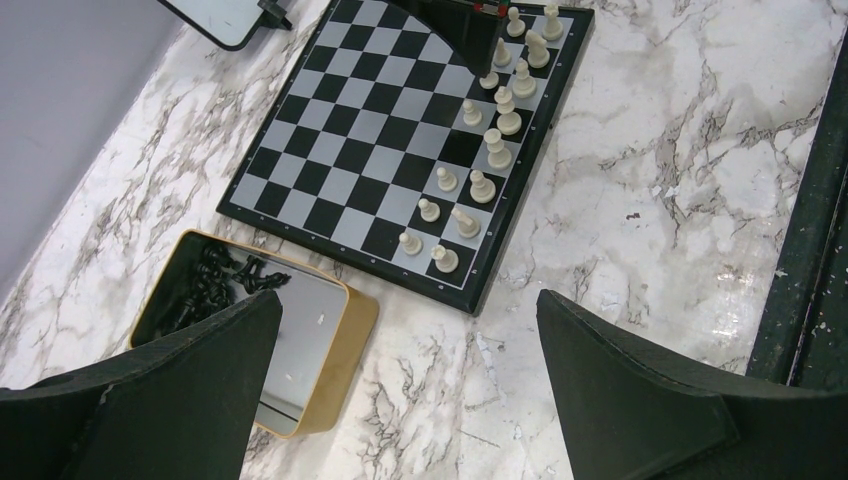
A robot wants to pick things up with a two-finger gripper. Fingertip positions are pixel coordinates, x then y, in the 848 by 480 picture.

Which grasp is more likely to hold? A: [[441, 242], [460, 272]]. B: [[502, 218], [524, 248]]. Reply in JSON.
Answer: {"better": "A", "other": "misses"}

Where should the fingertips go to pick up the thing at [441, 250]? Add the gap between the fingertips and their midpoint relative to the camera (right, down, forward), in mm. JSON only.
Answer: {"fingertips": [[425, 279], [469, 243]], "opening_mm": 42, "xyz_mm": [15, 13, 329]}

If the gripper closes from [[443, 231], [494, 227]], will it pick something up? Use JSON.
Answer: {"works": true}

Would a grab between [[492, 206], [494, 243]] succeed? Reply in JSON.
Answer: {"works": false, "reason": "misses"}

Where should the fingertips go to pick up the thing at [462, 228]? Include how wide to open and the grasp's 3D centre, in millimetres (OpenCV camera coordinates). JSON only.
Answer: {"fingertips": [[465, 207], [468, 246]], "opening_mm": 32, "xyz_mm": [30, -14, 332]}

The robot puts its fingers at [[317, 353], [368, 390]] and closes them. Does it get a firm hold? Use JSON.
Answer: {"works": true}

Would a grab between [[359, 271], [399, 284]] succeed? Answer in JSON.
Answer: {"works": false, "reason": "slips"}

